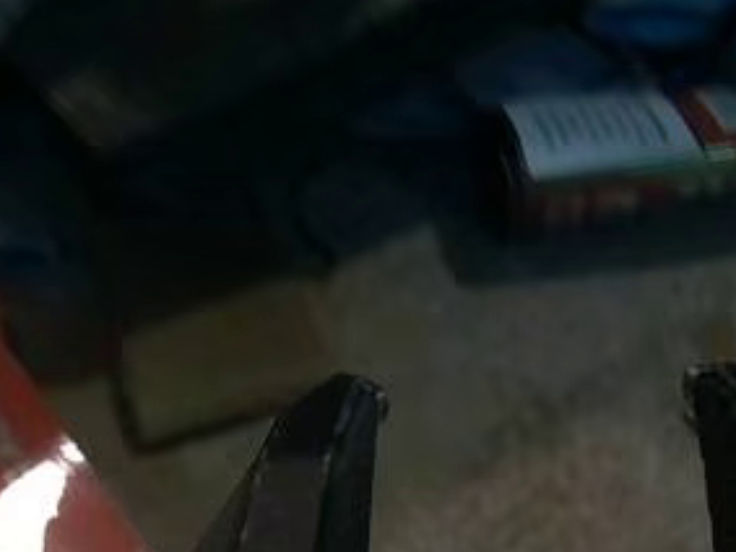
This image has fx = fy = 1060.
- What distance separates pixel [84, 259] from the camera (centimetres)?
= 21.7
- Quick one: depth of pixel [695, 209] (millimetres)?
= 230
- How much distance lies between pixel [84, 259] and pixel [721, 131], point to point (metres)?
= 0.128
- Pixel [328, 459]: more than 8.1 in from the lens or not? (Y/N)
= N
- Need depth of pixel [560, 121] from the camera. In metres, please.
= 0.208
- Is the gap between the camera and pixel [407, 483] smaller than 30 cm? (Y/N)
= Y
